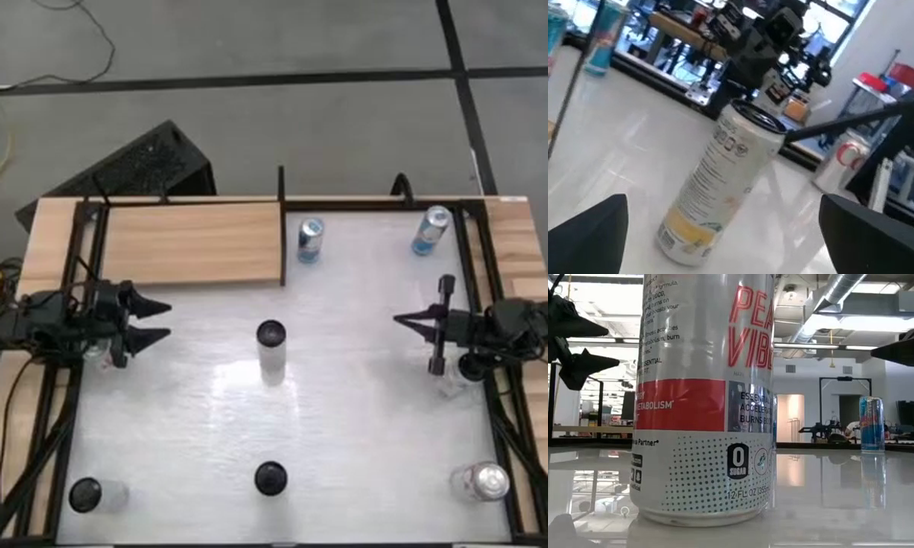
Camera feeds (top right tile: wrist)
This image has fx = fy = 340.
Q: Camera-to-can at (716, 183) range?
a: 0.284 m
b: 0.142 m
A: a: 0.284 m
